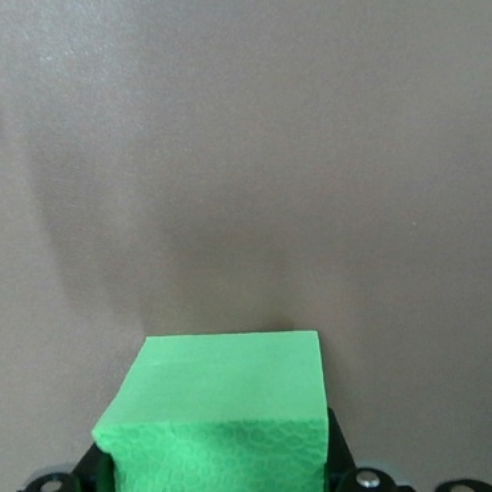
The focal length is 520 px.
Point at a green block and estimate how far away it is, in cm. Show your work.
Pixel: (212, 431)
Opposite edges: (99, 446), (326, 446)
Size in the image = 326 - 99 = 227 px
Real size ≈ 5.7 cm
Distance from the camera = focal length × real size / size in the image = 520 × 5.7 / 227 = 13.1 cm
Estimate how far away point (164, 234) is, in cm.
17.3
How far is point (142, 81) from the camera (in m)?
0.16
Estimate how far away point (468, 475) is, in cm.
19.8
